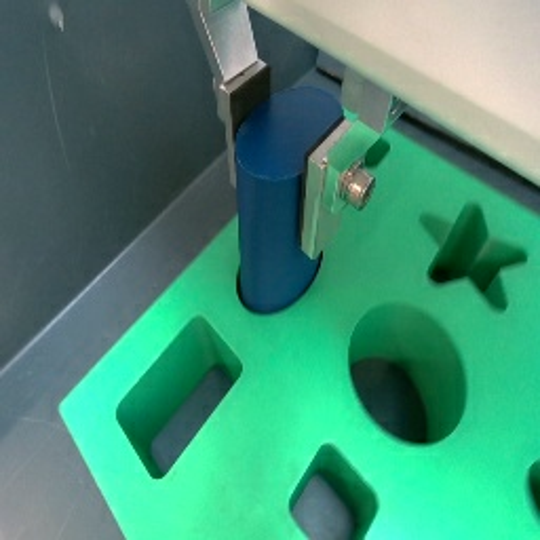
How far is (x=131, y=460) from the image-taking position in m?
0.138

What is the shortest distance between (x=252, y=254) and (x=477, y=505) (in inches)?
4.53

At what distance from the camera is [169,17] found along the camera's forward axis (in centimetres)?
23.2

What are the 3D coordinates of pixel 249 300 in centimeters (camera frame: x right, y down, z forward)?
(-0.7, 1.2, 16.8)

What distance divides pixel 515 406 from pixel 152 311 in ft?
0.560

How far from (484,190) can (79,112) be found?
0.256m

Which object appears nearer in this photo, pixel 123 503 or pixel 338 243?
pixel 123 503

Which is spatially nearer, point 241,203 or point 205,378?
point 241,203

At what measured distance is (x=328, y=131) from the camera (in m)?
0.124

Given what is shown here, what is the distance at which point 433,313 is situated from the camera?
0.532ft

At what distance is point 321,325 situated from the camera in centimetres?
16.2

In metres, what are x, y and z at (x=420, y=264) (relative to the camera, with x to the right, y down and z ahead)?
(0.084, -0.002, 0.175)

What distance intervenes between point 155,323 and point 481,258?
7.36 inches

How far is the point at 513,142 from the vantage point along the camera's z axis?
6.1cm

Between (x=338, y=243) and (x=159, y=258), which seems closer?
(x=338, y=243)

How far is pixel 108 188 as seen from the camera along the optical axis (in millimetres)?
239

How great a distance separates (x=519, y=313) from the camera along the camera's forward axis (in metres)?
0.160

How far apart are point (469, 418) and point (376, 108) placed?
0.109 m

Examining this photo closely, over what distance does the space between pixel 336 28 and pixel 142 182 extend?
0.692ft

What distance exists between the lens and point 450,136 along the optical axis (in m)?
0.298

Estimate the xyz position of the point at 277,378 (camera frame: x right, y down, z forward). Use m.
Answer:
(0.006, 0.037, 0.151)

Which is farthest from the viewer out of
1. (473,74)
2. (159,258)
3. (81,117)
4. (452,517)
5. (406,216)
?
(159,258)

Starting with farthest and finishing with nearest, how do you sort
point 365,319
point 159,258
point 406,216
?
point 159,258 → point 406,216 → point 365,319
